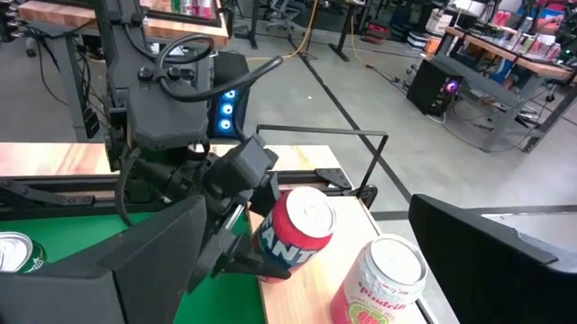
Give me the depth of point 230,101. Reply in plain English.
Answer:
The distance between the lens and point 230,101 is 1893 millimeters.
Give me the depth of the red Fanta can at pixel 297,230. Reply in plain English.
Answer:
The distance between the lens and the red Fanta can at pixel 297,230 is 265 millimeters.
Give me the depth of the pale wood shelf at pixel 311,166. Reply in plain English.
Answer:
The distance between the lens and the pale wood shelf at pixel 311,166 is 636 millimeters.
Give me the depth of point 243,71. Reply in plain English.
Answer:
The distance between the lens and point 243,71 is 1886 millimeters.
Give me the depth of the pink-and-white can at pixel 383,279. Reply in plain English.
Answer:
The distance between the lens and the pink-and-white can at pixel 383,279 is 258 millimeters.
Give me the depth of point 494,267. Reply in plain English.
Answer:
The distance between the lens and point 494,267 is 71 millimeters.
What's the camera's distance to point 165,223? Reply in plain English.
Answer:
From the viewpoint of this photo, point 165,223 is 79 millimeters away.
